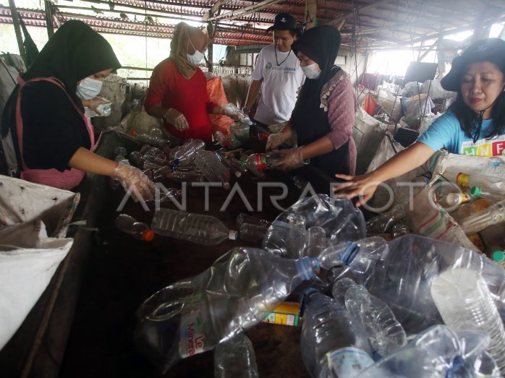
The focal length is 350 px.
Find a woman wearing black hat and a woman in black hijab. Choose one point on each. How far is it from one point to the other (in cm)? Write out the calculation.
Woman wearing black hat: pixel (477, 118), depth: about 129.4 cm
Woman in black hijab: pixel (320, 108), depth: about 156.5 cm
Difference in the image plane: about 55.9 cm
Depth difference = 156.5 - 129.4 = 27.1 cm
Total distance = sqrt(difference in the image plane^2 + depth difference^2) = sqrt(55.9^2 + 27.1^2) = 62.1 cm
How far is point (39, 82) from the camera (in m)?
1.098
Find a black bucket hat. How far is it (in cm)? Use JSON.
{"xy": [488, 55], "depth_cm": 119.6}
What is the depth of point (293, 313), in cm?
87.4
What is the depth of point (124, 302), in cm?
95.4
